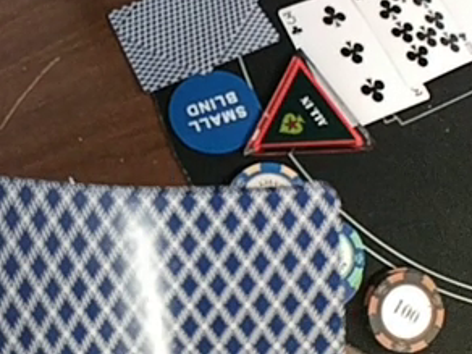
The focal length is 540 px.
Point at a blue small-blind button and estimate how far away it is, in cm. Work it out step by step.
Location: (214, 110)
Endpoints: (173, 91), (251, 130)
Apparent size = sqrt((251 - 173)^2 + (130 - 91)^2) = 87 px
Real size ≈ 4.7 cm
Distance = focal length * real size / apparent size = 540 * 4.7 / 87 = 29.2 cm
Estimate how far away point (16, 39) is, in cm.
32.8
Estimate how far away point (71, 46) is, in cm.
32.2
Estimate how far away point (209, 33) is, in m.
0.31
